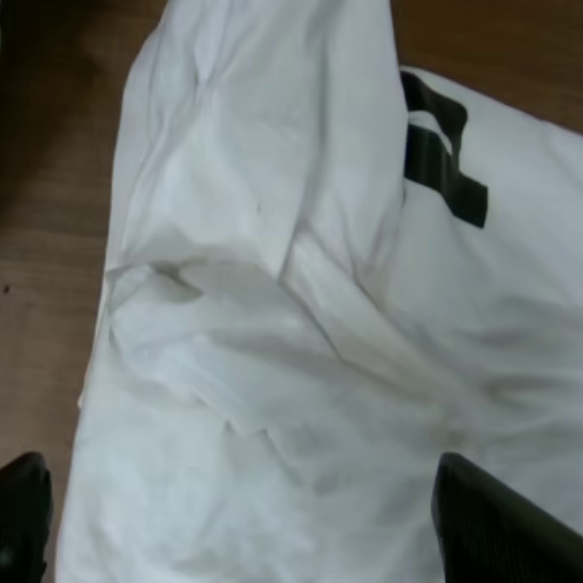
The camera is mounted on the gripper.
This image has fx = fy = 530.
To line up with the cloth located at x=355, y=326, should the gripper sidestep left or right?
Right.
Will the fingertips go beyond the cloth located at x=355, y=326 if the gripper is pushed forward 6 cm?
No.
